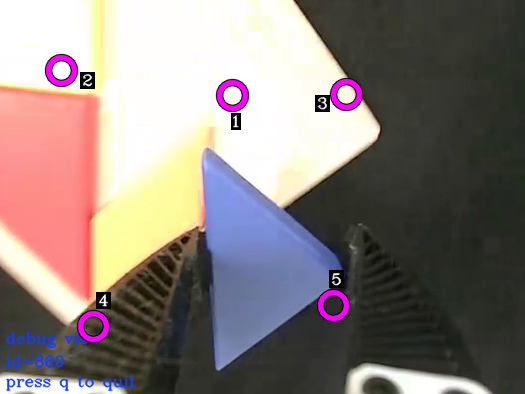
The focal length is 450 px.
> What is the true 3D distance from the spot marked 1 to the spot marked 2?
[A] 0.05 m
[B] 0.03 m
A
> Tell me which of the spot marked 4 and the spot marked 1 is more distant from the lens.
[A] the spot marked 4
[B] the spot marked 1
B
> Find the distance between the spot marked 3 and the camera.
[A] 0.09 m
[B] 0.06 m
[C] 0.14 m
C
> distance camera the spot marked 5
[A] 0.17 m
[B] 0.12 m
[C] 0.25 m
A
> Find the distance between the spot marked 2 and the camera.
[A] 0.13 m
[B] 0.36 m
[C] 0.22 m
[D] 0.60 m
A
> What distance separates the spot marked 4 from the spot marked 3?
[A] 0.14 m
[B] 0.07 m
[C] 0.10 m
C
